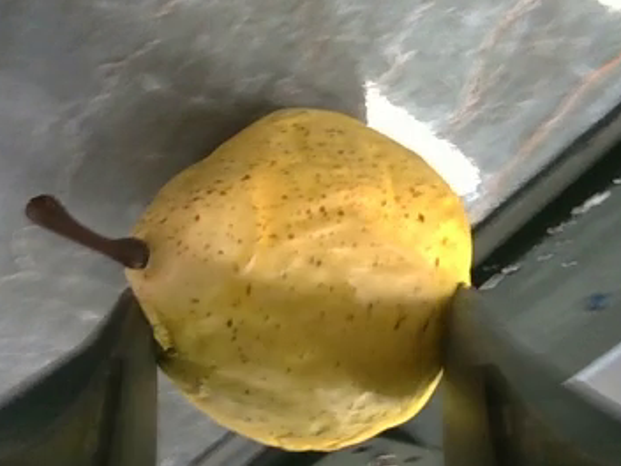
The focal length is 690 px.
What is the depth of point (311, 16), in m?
0.151
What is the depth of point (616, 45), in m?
0.191
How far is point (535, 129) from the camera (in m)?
0.205
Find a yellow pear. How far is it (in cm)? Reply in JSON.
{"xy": [300, 248], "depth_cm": 11.9}
